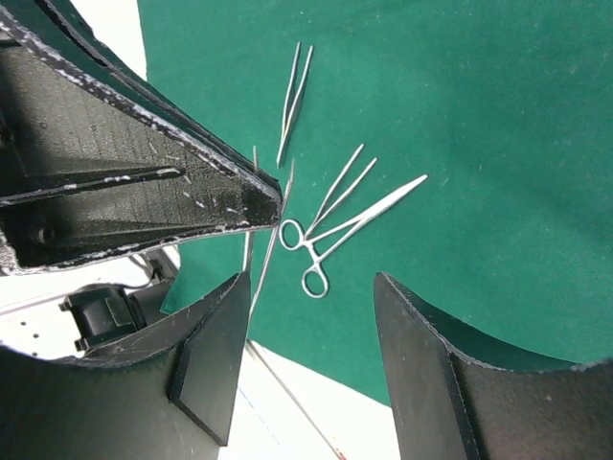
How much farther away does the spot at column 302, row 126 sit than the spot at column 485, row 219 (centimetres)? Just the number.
8.2
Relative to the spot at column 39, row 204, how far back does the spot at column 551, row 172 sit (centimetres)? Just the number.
8.1
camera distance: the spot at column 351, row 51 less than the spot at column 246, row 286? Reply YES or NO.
NO
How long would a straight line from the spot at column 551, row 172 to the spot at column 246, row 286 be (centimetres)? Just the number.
16.4
